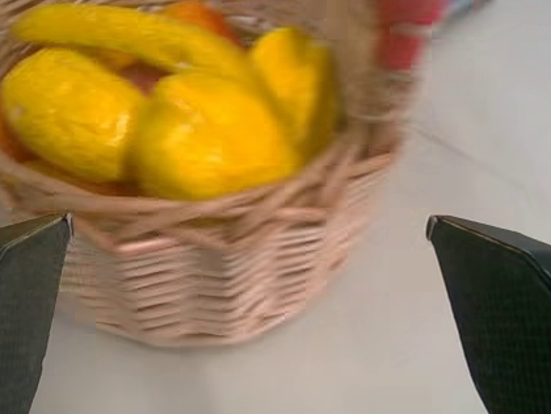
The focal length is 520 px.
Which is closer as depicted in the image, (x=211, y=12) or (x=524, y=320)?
(x=524, y=320)

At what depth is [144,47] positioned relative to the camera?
216 mm

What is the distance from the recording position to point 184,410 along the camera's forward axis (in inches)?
7.97

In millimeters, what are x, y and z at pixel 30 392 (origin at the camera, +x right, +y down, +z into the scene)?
(-38, 29, 78)

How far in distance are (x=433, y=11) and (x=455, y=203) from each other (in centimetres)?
15.8

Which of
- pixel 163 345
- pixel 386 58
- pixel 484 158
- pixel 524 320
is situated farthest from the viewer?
pixel 484 158

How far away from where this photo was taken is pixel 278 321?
0.713ft

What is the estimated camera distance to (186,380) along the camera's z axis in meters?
0.208

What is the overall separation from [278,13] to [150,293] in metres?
0.177

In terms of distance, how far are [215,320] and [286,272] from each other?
0.033 metres

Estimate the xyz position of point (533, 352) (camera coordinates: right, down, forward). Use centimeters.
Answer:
(3.4, 2.0, 7.4)

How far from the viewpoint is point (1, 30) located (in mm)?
222

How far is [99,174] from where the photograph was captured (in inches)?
7.58

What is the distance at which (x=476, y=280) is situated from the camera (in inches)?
3.54

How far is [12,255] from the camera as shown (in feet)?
0.233

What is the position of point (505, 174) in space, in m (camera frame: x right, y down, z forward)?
(0.121, -0.018, 0.289)

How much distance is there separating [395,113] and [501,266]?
0.081 metres

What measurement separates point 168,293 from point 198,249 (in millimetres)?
32

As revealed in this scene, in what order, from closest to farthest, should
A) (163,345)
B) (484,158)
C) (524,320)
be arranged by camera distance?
(524,320) < (163,345) < (484,158)

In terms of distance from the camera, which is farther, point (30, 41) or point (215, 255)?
point (30, 41)

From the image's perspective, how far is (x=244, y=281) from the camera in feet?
0.581
